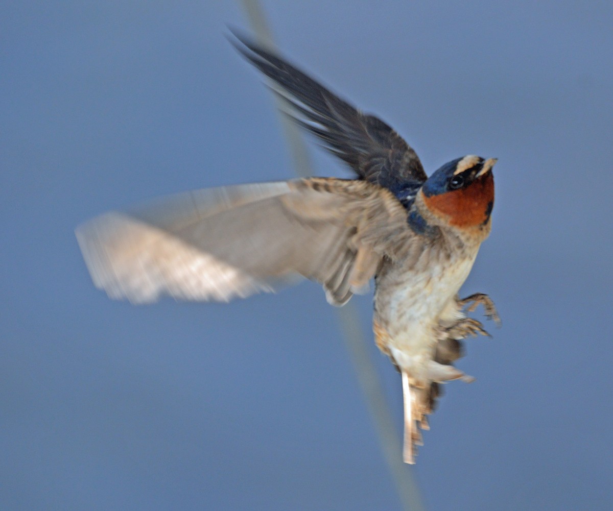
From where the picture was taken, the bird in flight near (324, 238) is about 51.5 centimetres away.
